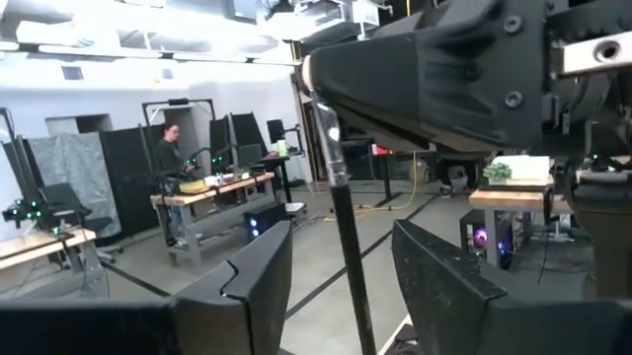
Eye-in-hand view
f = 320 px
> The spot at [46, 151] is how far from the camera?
425.1 cm
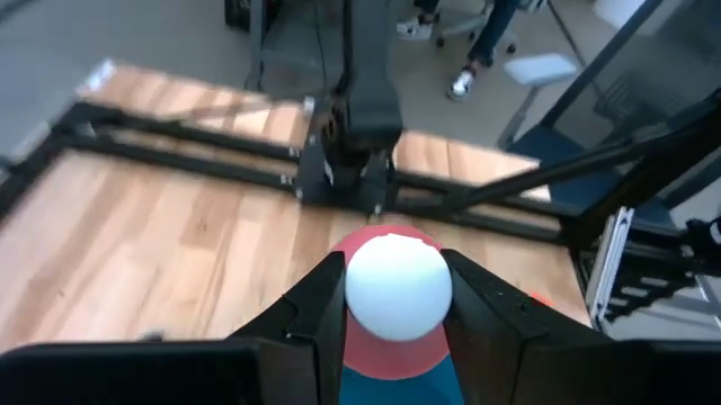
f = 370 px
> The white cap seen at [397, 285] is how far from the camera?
9.4 cm
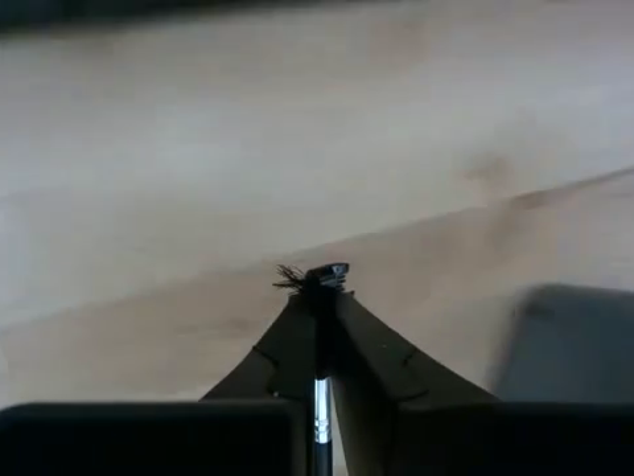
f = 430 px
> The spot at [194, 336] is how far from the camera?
16.1 cm
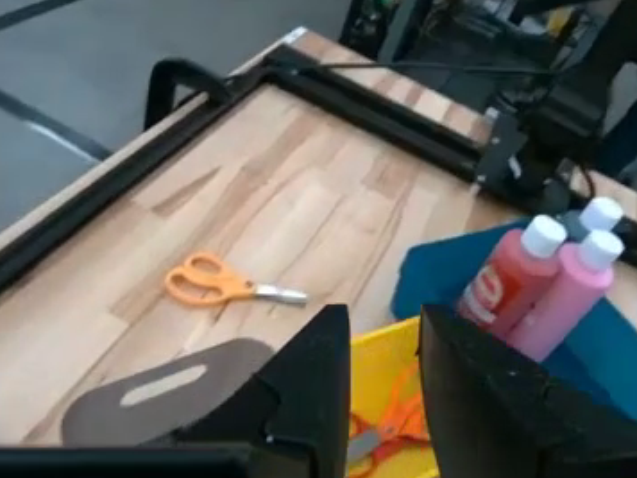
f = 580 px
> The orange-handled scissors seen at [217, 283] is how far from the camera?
51.5 cm
